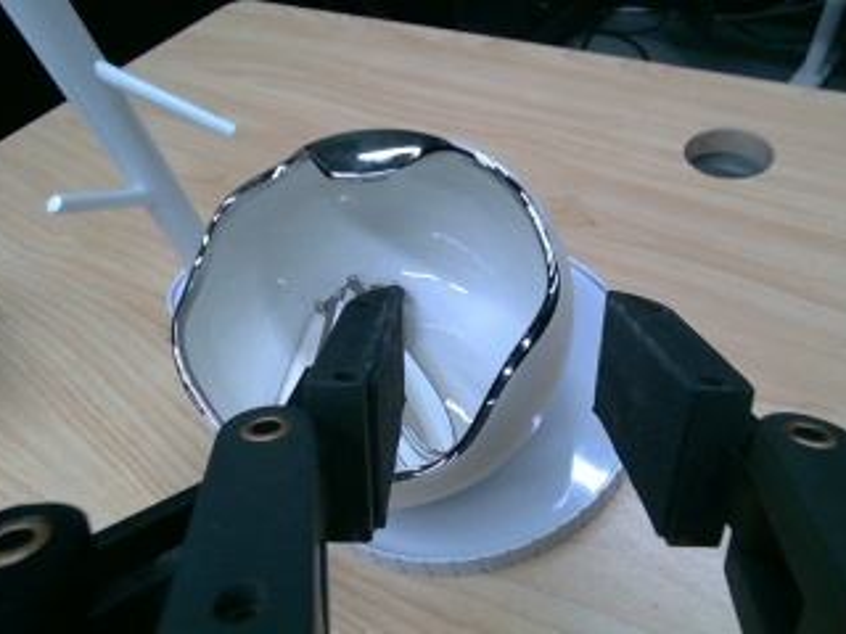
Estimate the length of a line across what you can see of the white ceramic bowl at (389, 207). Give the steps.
Actual size ≈ 13.4 cm
Edge pixels: (206, 231), (557, 380)
Size in pixels = √((557 − 206)² + (380 − 231)²) = 381 px
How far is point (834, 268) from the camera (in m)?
0.276
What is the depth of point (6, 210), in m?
0.421
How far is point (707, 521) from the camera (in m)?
0.080
